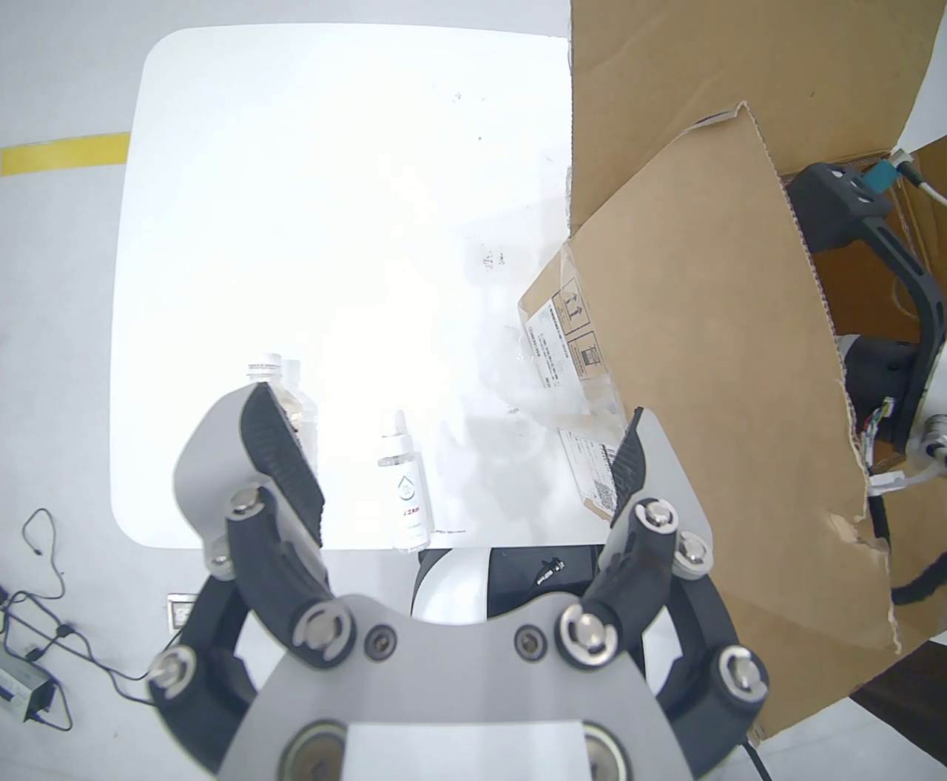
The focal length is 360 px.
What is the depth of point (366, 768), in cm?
4.5
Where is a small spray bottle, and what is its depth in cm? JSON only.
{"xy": [402, 487], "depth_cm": 33.7}
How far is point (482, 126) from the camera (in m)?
0.389
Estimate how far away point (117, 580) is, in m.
0.876
